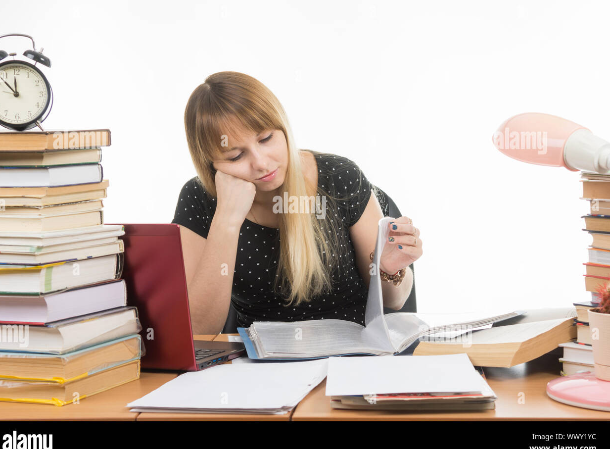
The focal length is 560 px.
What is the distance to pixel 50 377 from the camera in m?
0.81

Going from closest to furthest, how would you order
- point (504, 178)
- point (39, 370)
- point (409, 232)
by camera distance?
point (39, 370) → point (409, 232) → point (504, 178)

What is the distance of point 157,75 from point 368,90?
4.44ft

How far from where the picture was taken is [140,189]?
12.0 feet

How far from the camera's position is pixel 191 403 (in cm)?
75

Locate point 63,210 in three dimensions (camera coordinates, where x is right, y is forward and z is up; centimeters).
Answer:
(-38, 87, 2)

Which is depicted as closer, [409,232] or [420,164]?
[409,232]

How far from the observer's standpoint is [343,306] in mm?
1688

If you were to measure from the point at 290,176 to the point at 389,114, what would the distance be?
211cm

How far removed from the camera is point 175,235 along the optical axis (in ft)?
2.94

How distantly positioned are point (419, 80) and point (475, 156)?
0.58m

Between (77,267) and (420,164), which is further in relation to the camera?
(420,164)

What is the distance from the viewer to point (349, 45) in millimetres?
3445

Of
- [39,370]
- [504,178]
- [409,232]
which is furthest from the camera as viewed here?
[504,178]

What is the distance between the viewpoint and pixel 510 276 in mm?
3491

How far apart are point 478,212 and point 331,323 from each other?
251cm

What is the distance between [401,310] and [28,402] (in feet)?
3.55

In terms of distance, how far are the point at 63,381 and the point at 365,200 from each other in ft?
3.62

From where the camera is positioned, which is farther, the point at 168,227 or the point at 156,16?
the point at 156,16

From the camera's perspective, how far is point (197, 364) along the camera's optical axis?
95 cm

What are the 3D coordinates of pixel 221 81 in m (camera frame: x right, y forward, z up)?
(-0.22, 1.51, 0.38)

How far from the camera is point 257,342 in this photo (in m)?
1.07

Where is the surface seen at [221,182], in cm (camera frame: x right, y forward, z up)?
(-22, 149, 11)
